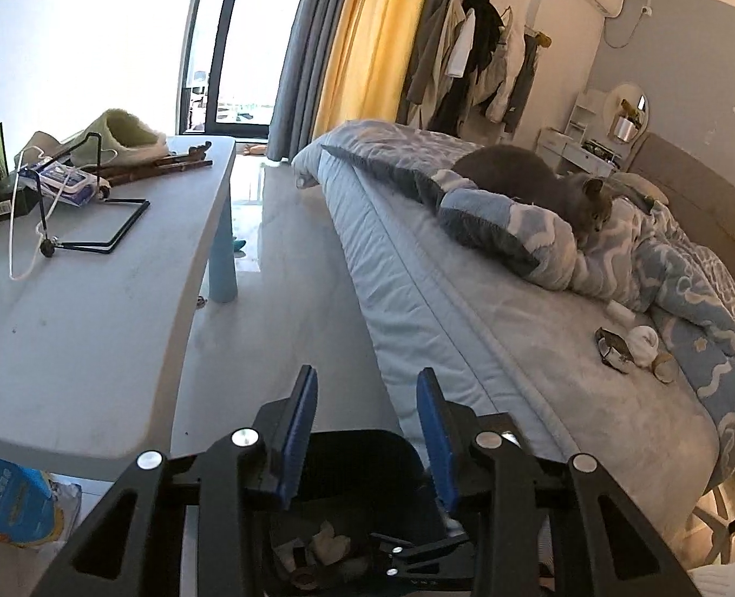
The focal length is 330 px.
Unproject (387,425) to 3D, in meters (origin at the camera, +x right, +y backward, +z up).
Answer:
(0.045, -0.724, -0.291)

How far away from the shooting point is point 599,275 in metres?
0.473

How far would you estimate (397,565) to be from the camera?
0.196 metres

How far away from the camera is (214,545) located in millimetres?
44

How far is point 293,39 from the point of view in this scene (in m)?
1.361

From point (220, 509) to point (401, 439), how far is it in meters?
0.377

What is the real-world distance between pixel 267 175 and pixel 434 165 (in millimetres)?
1318

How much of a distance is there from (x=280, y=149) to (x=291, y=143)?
0.074 m

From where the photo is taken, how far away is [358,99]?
162.2cm

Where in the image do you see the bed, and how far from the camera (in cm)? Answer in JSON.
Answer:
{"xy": [478, 312], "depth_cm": 41.0}

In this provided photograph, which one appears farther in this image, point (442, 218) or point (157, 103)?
point (157, 103)

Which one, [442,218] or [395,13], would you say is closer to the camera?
[442,218]

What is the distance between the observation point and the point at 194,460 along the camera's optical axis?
2.83 inches

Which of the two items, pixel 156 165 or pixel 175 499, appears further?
pixel 156 165

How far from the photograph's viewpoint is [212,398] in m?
0.666

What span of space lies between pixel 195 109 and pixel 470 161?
202.7 cm

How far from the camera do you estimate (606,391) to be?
0.995ft

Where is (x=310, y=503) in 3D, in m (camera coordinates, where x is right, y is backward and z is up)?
(-0.105, -0.527, -0.379)
